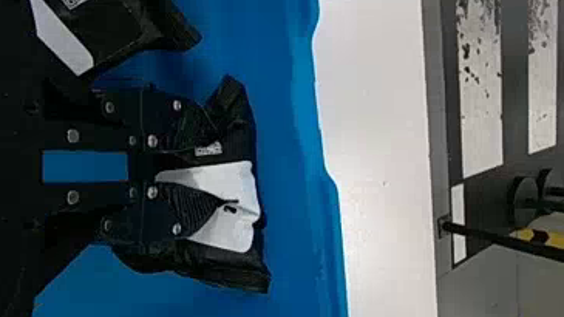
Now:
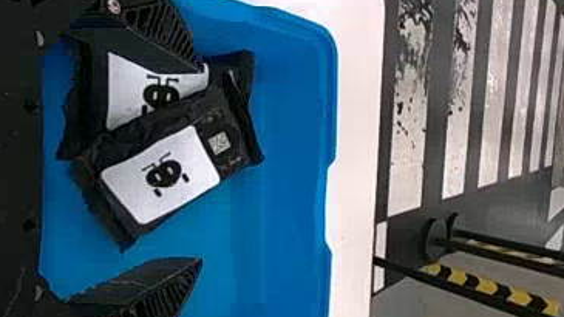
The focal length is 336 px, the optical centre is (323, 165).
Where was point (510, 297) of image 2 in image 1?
out of view
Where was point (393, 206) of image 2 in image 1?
[469, 166]
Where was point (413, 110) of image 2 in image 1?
[483, 52]
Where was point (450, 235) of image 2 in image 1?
[542, 194]
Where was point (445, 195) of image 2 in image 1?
[533, 149]
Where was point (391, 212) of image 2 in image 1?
[467, 173]
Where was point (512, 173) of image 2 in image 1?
out of view
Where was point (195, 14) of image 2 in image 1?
out of view
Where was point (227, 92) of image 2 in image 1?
out of view
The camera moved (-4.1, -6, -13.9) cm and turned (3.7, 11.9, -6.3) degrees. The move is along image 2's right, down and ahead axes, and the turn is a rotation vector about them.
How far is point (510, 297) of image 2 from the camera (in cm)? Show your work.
Same point in image 1: out of view, so can't triangulate
Depth by eye ≈ 203.6 cm
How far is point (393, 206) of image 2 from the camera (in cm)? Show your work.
Same point in image 1: (469, 166)
Lens distortion: small
Corrected for the turn = (469, 166) rotated by (-3.7, -11.9, 6.3) degrees = (390, 198)
Disparity in y = 198 - 206 = -8 px, too small to triangulate
Depth by eye ≈ 199.8 cm
